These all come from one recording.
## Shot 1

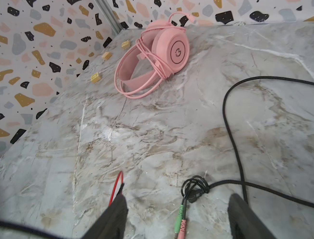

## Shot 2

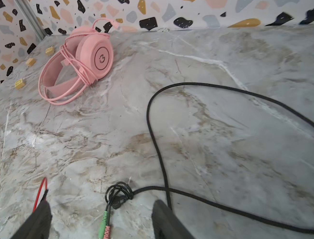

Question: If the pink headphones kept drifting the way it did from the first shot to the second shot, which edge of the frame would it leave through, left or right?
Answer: Left

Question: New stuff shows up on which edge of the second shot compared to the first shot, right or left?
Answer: Right

